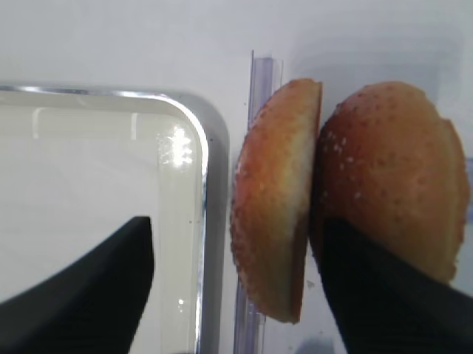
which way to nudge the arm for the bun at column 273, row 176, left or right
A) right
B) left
A)
